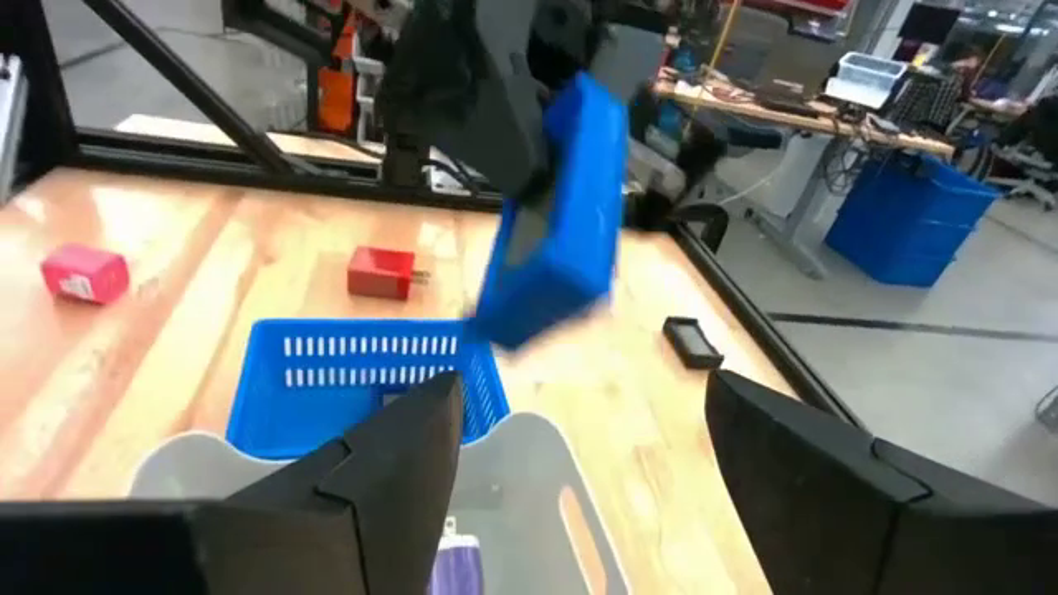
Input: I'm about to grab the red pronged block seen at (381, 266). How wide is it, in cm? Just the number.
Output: 5.3
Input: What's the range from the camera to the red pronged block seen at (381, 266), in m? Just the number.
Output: 0.471
